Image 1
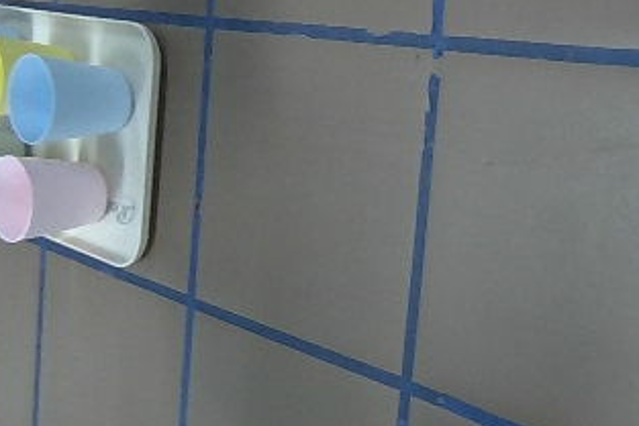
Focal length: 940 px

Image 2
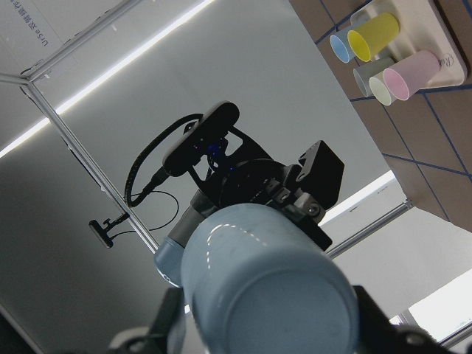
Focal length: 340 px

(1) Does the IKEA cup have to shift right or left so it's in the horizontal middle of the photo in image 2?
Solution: left
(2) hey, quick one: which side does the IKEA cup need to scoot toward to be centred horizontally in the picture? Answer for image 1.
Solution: right
